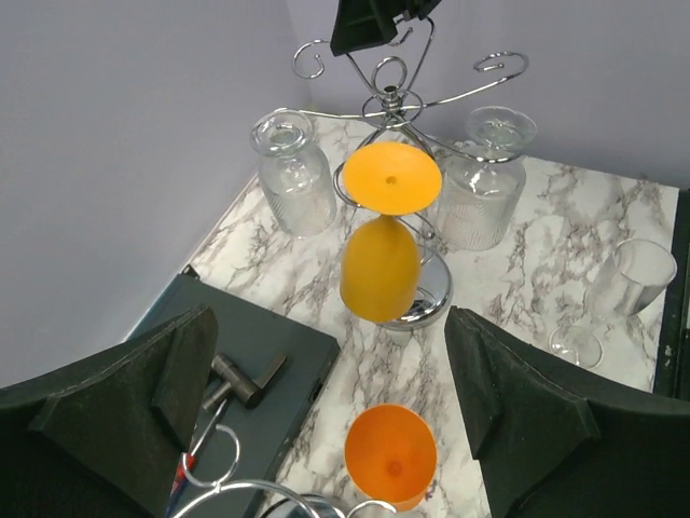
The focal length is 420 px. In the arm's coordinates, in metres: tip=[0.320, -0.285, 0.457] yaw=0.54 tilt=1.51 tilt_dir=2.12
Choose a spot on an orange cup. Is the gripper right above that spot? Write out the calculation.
Orange cup: at (389, 442)
Where the gripper would land: (390, 483)
Error right in the picture ≈ 0.001 m
Error up in the picture ≈ 0.039 m
Picture right, in the arm's axes = (cos(yaw), sin(yaw)) = (cos(0.54), sin(0.54)) = (0.858, 0.514)
Picture up, in the arm's axes = (-sin(yaw), cos(yaw)) = (-0.514, 0.858)
Move = error right * picture right + error up * picture up = 0.001 * (0.858, 0.514) + 0.039 * (-0.514, 0.858) = (-0.019, 0.034) m
Target = tip + move = (0.320, -0.285) + (-0.019, 0.034) = (0.301, -0.251) m
Distance to move = sqrt((-0.019)^2 + 0.034^2) = 0.039 m
Lined up (within 0.02 m)? 0.039 >= 0.02, so no
